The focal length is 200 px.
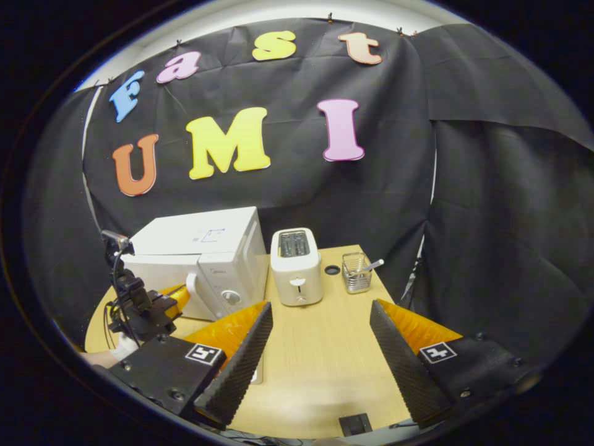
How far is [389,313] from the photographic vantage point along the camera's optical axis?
0.351 ft

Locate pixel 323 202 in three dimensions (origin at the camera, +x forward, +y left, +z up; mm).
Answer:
(827, -110, 100)

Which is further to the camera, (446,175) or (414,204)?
(414,204)

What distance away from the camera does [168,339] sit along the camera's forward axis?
0.067 m

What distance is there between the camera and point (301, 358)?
0.350 meters

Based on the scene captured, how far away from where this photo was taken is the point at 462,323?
0.548 meters

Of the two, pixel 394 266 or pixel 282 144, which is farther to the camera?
pixel 394 266

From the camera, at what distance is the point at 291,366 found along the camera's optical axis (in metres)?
0.328

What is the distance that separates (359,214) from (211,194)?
25.68 inches

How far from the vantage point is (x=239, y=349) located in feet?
0.255

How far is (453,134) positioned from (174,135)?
116.7cm

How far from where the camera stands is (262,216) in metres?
0.844

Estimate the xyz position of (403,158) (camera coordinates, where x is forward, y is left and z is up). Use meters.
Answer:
(0.739, -0.463, 0.330)

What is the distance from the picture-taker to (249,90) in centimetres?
64.8

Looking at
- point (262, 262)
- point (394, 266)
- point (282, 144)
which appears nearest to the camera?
point (262, 262)

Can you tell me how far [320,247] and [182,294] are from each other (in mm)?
673

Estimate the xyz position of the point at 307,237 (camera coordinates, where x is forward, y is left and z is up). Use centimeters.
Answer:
(62.4, -3.4, -5.2)

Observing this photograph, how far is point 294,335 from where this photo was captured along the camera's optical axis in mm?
419

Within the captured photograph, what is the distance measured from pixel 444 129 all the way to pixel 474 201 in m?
0.364

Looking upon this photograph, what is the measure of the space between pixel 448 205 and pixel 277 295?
789 mm

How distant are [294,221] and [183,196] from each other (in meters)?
0.519

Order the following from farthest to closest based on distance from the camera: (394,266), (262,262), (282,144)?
(394,266) → (282,144) → (262,262)

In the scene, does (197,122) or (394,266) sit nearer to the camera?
(197,122)
